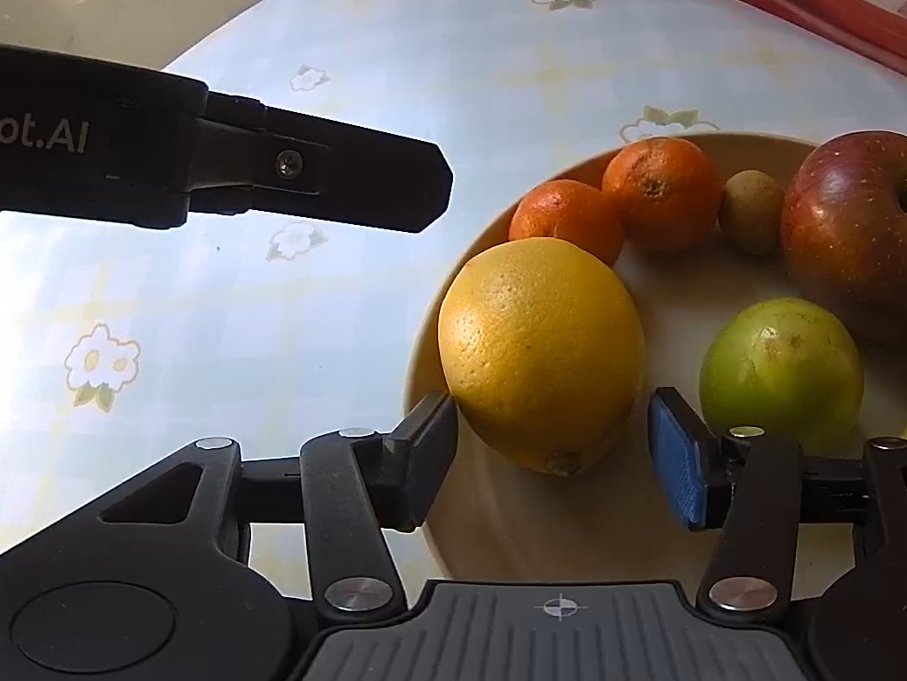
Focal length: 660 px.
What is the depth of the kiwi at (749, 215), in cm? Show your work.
True size ≈ 2.8 cm
Edge pixels: (745, 252), (755, 170)
Apparent size = √((755 − 745)² + (252 − 170)²) = 83 px
Distance from the camera = focal length × true size ÷ apparent size = 660 × 2.8 ÷ 83 = 22.3 cm
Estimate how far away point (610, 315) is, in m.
0.137
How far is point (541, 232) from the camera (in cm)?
19.4
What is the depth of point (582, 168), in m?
0.221
